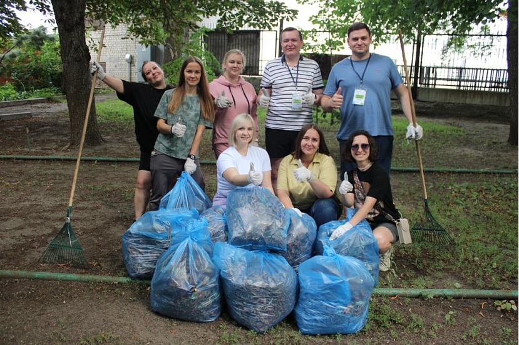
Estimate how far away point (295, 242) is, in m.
3.13
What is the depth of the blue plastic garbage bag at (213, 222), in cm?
323.6
